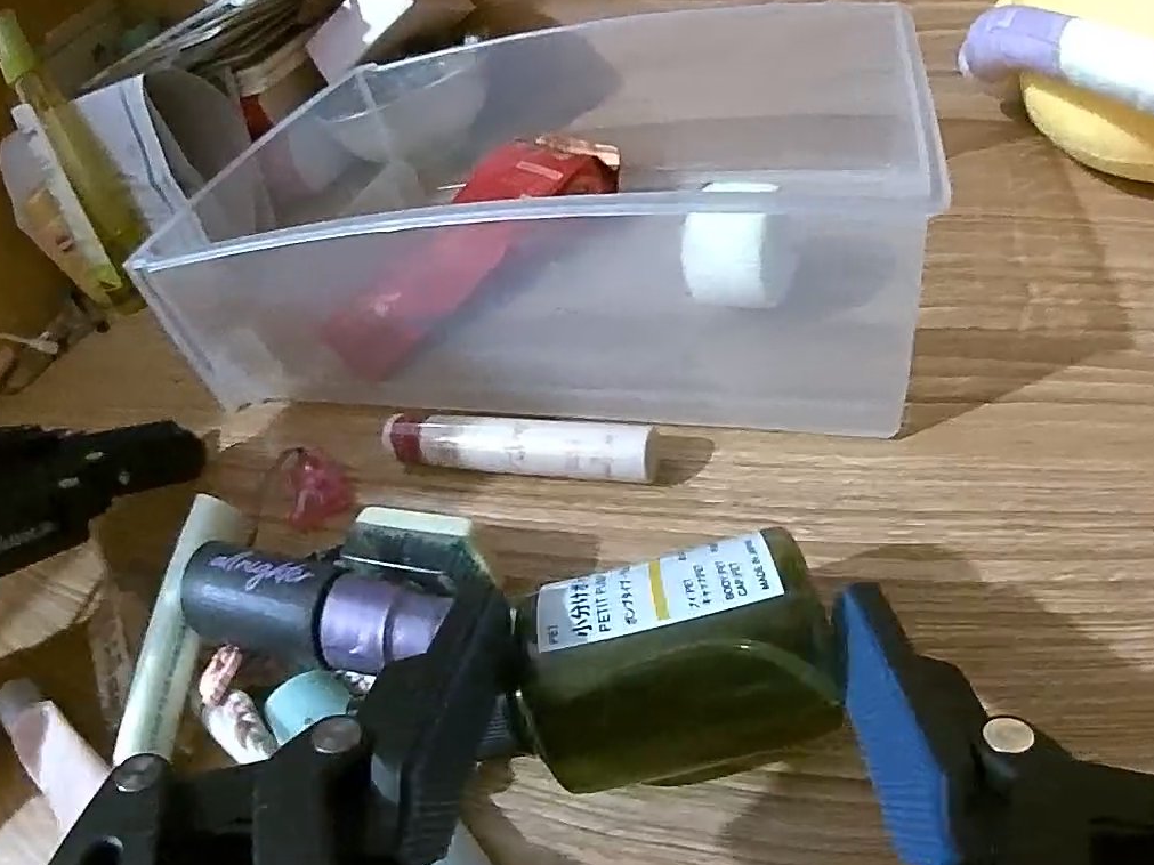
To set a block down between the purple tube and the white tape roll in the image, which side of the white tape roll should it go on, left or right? left
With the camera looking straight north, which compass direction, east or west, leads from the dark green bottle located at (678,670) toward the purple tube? west
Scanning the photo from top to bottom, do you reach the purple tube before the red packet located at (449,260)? no
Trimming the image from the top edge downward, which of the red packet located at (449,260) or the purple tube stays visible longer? the purple tube
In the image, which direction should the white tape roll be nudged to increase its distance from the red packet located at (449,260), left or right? right
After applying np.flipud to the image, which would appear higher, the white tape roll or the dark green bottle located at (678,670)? the dark green bottle
